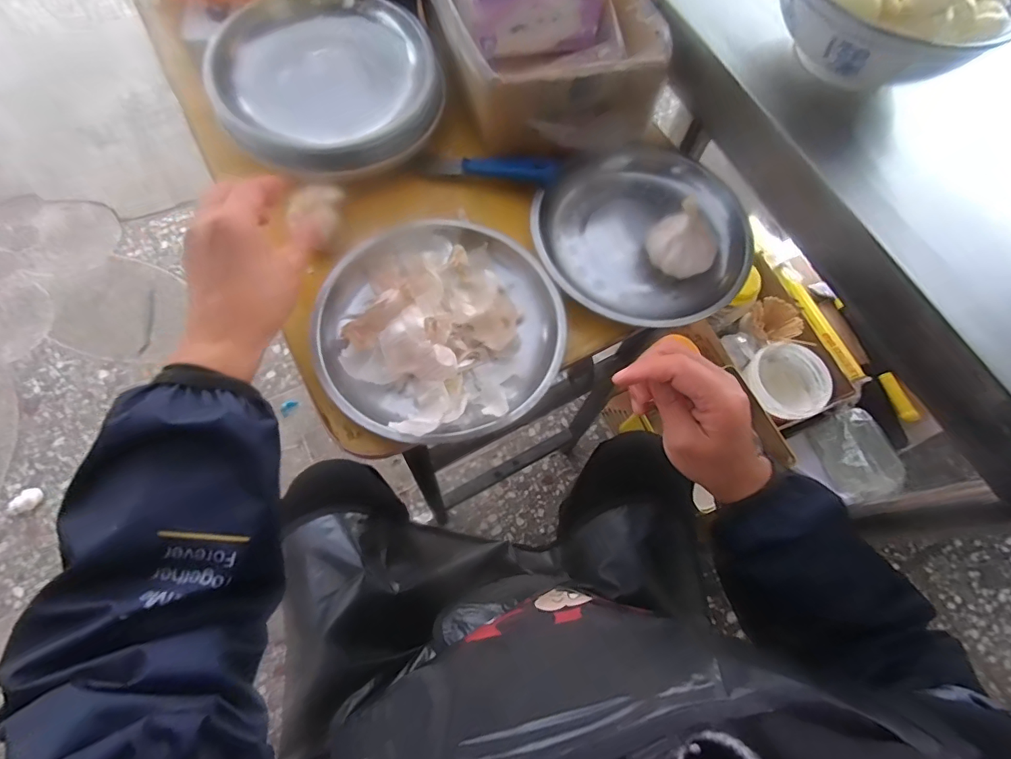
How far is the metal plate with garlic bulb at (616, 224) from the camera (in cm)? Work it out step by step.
Edge pixels: (530, 233), (752, 233)
Actual size ~ 18.6 cm
Size in pixels = 752 - 530 = 222 px
Focal length ~ 500 px
Depth = focal length * actual size / size in pixels = 500 * 18.6 / 222 = 41.9 cm
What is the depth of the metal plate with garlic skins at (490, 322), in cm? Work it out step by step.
Edge pixels: (311, 332), (567, 332)
Actual size ~ 19.4 cm
Size in pixels = 567 - 311 = 256 px
Depth = focal length * actual size / size in pixels = 500 * 19.4 / 256 = 37.9 cm
